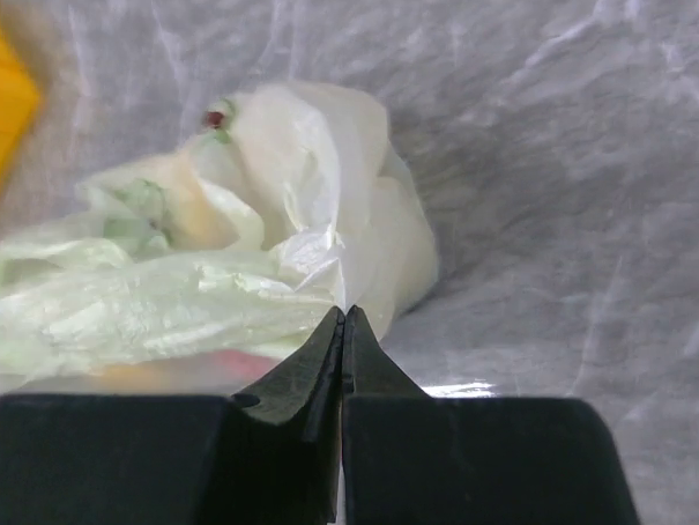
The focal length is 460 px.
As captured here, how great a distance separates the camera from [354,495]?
3.0cm

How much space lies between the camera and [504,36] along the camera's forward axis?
0.863 feet

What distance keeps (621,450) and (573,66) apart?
0.688ft

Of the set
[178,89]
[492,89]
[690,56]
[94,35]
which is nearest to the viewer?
[690,56]

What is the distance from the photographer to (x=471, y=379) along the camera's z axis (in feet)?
0.893

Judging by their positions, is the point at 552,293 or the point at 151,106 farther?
the point at 151,106

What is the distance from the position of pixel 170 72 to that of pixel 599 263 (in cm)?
36.8

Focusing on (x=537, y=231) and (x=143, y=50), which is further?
(x=143, y=50)

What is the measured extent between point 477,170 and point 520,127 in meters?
0.034

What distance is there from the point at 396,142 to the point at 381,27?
80 mm

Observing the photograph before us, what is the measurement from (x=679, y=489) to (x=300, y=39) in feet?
1.183

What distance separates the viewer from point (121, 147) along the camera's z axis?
1.398 ft

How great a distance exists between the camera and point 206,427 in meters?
0.033

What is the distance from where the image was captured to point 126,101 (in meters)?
0.423

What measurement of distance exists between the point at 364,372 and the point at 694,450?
225mm

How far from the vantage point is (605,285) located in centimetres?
23.8

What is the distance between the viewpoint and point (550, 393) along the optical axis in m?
0.251

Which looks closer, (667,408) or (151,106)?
(667,408)

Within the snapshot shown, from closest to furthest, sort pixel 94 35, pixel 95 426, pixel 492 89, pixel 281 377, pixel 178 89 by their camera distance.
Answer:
1. pixel 95 426
2. pixel 281 377
3. pixel 492 89
4. pixel 178 89
5. pixel 94 35

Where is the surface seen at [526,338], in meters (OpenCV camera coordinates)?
(0.102, 0.043, 0.257)

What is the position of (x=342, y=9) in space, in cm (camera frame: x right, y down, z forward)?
(-0.5, -17.6, 31.5)

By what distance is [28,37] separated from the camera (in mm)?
500

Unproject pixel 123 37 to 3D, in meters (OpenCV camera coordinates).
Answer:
(-0.211, -0.210, 0.425)
